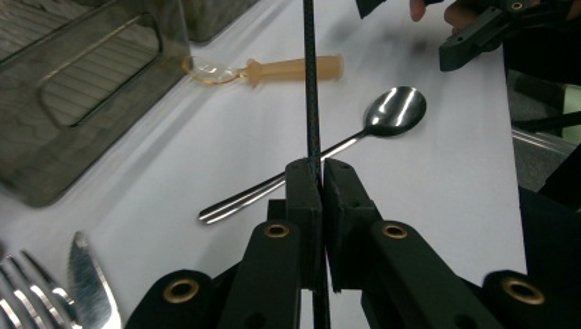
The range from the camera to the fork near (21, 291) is 0.140 m.
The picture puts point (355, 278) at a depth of 0.078 m.
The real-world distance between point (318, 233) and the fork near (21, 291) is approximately 0.155 m.
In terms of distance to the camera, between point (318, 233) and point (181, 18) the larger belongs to point (181, 18).
